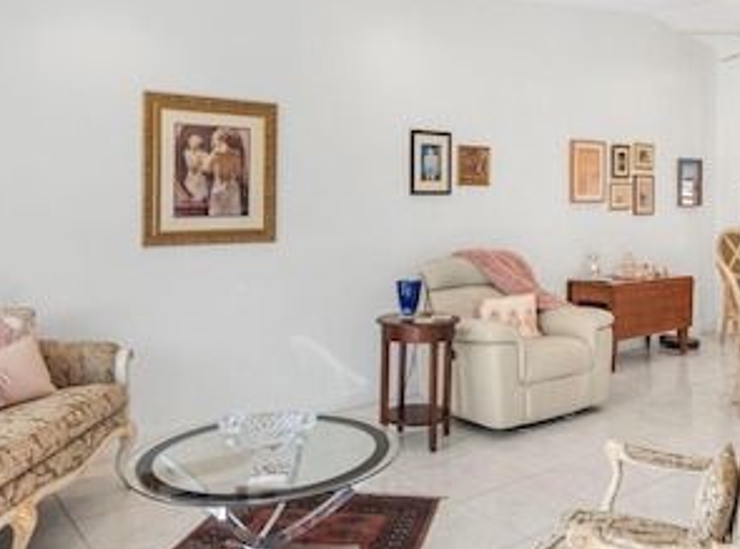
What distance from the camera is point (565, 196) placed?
571 centimetres

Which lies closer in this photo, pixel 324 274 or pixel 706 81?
pixel 324 274

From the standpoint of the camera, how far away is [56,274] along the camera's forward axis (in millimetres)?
4164

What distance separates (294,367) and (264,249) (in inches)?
29.7

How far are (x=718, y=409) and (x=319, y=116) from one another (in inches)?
125

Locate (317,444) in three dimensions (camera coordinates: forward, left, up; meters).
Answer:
(2.93, 0.17, -0.64)

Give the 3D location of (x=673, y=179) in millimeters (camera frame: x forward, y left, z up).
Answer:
(6332, -2765, 867)

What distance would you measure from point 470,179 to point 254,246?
160 cm

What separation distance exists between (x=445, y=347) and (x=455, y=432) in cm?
52

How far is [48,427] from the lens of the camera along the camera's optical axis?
3202 mm

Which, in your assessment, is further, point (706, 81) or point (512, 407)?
point (706, 81)

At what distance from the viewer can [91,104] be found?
13.6 feet

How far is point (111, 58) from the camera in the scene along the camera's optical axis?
416 cm

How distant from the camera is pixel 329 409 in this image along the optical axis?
193 inches

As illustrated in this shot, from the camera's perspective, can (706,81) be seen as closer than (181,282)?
No

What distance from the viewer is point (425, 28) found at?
16.2ft

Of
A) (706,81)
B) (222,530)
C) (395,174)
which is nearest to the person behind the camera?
(222,530)

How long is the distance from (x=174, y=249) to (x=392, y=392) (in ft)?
5.40

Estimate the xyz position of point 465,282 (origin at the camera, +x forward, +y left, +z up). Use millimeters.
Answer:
(4909, -653, -44)

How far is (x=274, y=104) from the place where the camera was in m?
4.56

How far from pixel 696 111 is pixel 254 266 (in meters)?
4.35

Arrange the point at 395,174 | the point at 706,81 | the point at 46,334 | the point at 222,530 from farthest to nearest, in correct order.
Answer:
the point at 706,81
the point at 395,174
the point at 46,334
the point at 222,530

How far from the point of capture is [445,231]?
5190 millimetres
